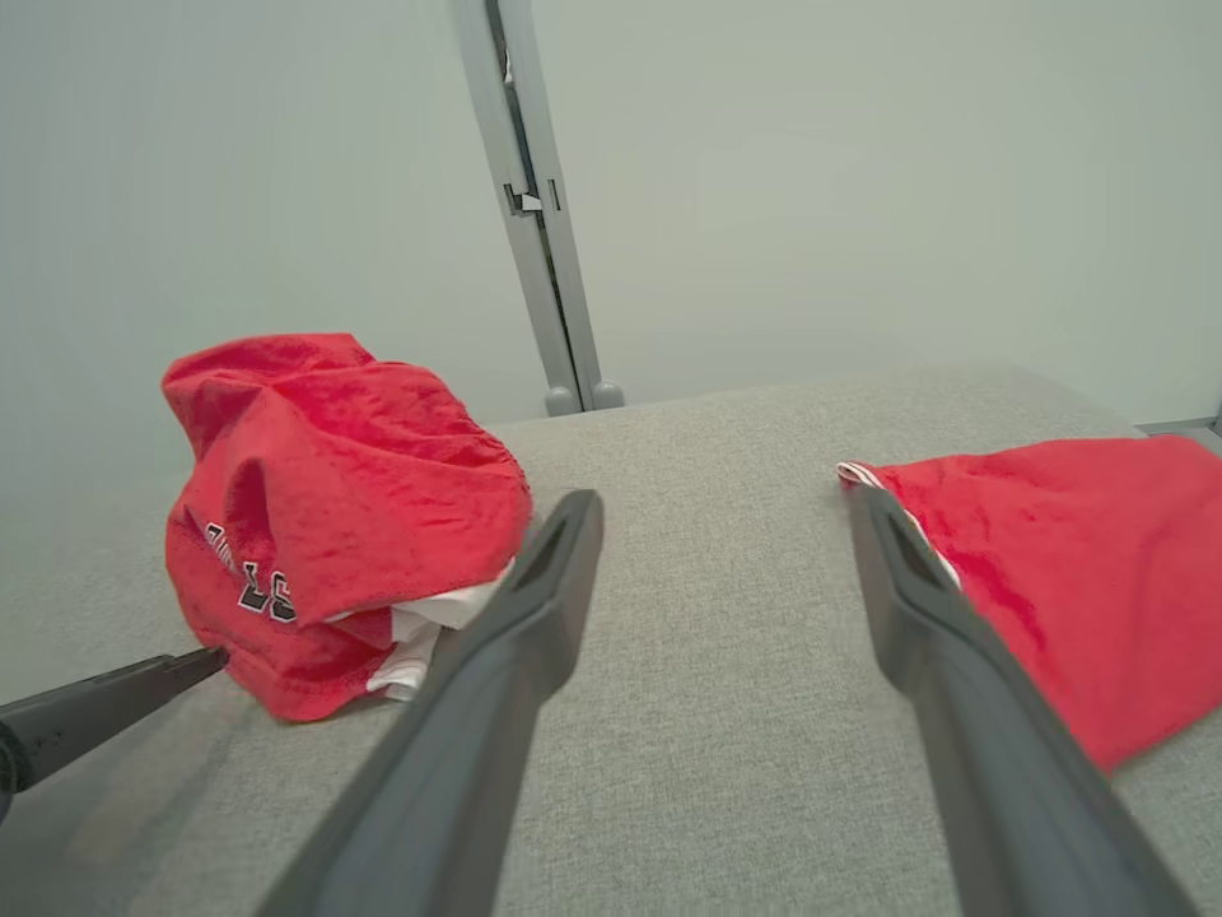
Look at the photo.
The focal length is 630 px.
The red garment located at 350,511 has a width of 16.5 cm.
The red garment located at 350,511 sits 26.7 cm from the camera.
